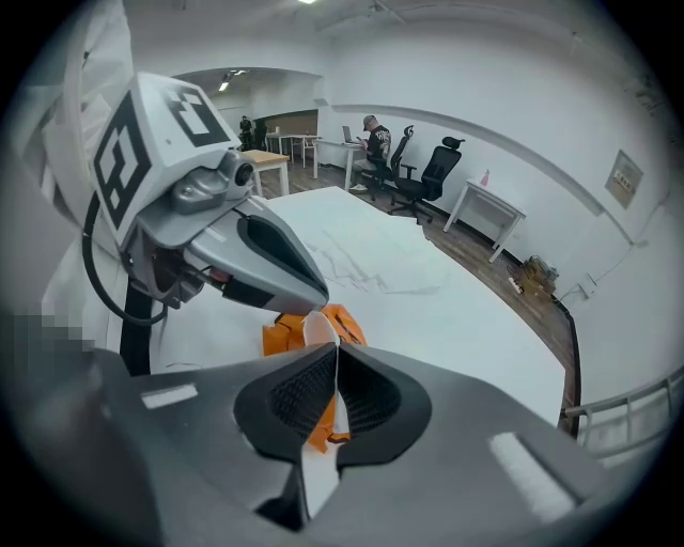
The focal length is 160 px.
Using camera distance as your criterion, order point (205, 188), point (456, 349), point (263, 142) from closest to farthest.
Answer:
point (205, 188)
point (456, 349)
point (263, 142)

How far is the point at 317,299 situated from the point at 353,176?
8.382 ft

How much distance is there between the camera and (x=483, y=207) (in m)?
1.608

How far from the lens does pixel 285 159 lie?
0.949 m

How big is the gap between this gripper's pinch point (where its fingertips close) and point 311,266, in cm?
6.5

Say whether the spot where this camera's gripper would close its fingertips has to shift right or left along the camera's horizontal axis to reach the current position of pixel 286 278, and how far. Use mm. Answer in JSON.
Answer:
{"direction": "left", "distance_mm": 32}

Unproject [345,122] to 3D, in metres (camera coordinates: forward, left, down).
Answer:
(2.368, -0.061, -2.731)

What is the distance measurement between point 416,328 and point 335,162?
12.374ft

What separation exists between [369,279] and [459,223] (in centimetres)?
243.6

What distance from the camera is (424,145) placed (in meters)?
1.752

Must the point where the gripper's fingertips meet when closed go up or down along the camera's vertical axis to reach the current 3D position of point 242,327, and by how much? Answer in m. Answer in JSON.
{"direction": "down", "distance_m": 0.030}

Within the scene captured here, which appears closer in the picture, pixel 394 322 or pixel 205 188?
pixel 205 188

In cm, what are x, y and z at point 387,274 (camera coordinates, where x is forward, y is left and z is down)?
(26.8, -7.7, 0.9)

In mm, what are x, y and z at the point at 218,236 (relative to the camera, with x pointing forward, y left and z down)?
(86, 79, -20)

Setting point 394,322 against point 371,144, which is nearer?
point 394,322

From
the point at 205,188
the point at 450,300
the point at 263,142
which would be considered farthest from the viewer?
the point at 263,142

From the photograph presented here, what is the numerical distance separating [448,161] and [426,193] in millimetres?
436

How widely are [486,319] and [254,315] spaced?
1.253ft

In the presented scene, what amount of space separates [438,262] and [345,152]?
11.176 feet

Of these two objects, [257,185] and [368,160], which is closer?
[257,185]

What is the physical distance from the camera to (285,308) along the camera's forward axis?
0.372ft

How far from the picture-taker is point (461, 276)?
283mm

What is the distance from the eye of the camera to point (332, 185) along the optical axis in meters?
2.414

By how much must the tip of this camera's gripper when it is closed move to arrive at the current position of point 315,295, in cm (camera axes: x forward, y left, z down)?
(1.3, 1.3, -3.3)

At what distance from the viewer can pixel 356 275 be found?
0.267 meters

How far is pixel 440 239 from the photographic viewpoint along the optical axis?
164.4cm

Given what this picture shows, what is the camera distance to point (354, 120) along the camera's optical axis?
7.348 ft
